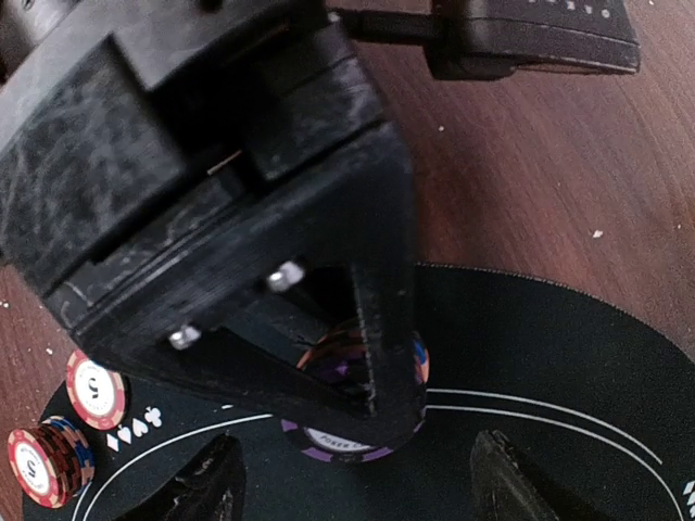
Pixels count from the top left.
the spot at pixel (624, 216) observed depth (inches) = 5.1
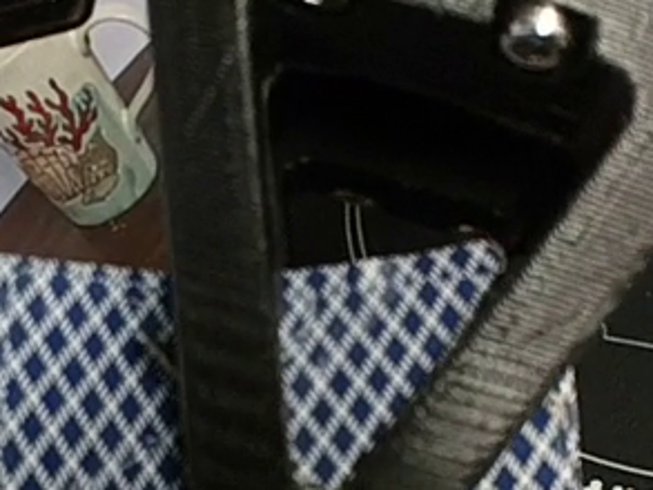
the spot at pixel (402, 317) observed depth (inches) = 2.9
